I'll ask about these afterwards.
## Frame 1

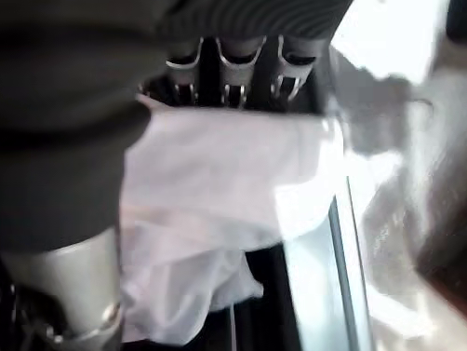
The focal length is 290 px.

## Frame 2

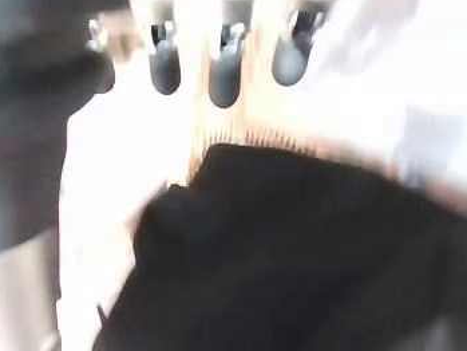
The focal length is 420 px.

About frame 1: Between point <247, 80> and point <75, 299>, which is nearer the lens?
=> point <75, 299>
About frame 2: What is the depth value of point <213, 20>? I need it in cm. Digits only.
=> 13.8
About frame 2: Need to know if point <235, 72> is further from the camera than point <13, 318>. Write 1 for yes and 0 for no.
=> 1
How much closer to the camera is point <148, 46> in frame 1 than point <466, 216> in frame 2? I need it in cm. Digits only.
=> 17.4
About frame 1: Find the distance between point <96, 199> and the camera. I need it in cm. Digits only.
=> 6.2
